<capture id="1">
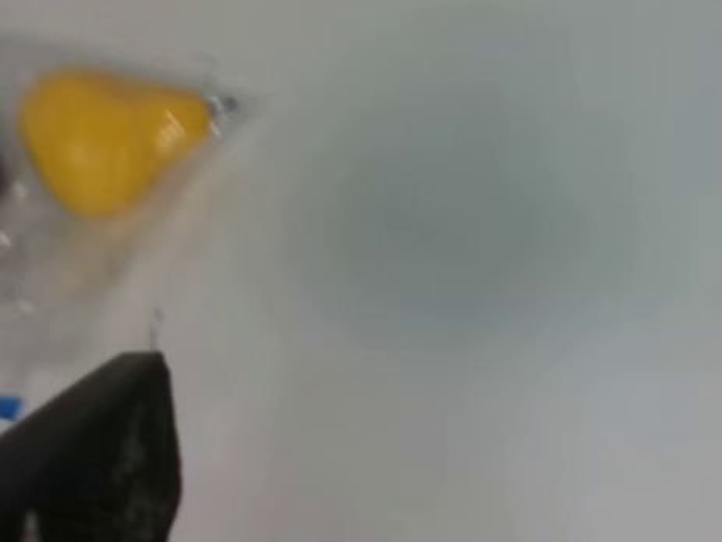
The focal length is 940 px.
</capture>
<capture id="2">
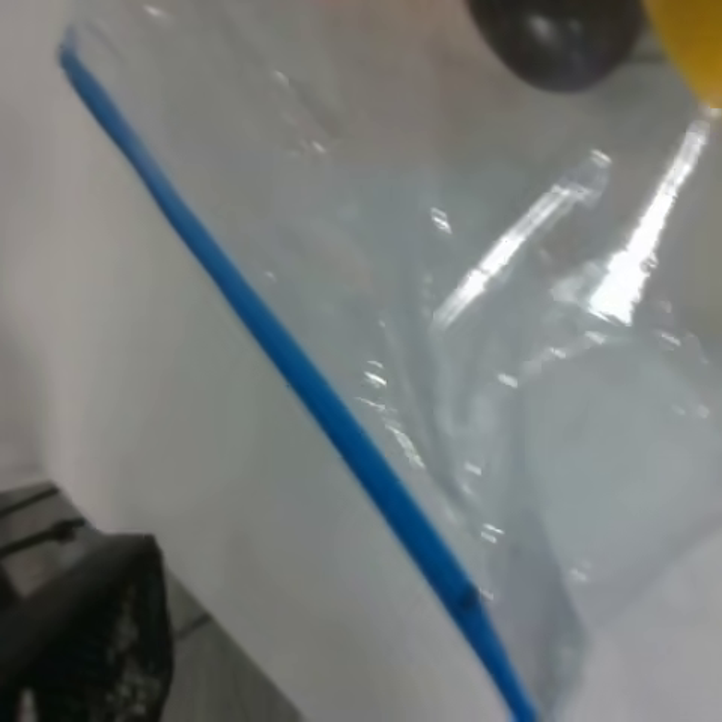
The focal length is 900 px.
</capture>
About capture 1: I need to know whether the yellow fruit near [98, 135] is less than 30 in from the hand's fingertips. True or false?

true

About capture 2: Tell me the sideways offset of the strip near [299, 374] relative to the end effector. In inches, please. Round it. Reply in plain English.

Just about 3 in to the left.

